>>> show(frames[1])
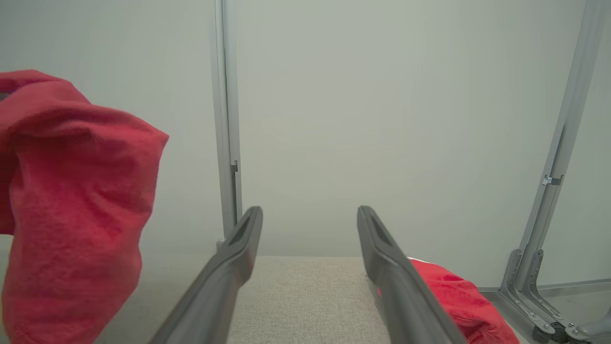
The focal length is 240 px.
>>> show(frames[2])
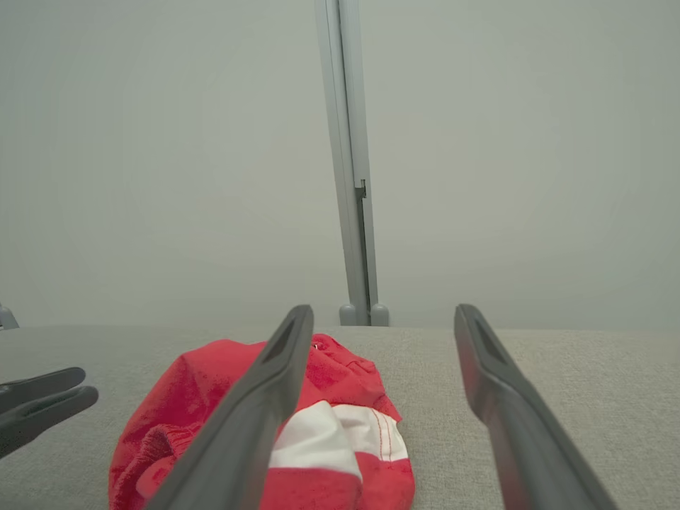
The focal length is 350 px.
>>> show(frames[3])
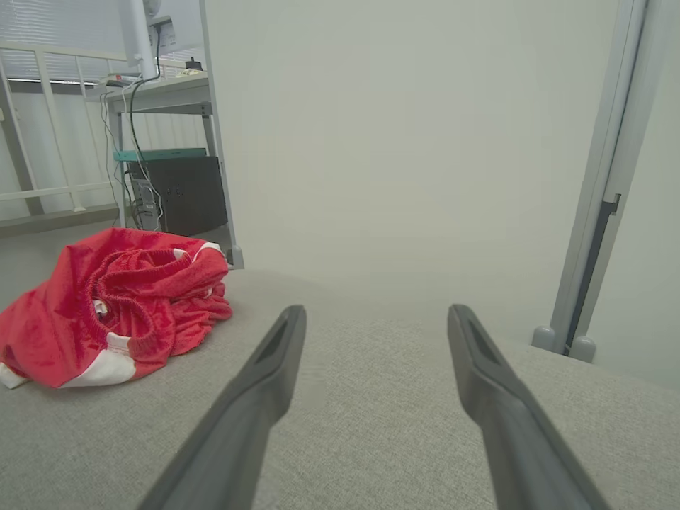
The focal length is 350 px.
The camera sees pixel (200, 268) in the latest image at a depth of 394 mm.
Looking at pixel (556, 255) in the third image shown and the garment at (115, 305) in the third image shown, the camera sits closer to the garment at (115, 305) in the third image shown.
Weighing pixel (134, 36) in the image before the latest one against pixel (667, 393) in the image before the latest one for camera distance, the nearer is pixel (667, 393) in the image before the latest one.
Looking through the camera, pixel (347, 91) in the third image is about 809 mm away.
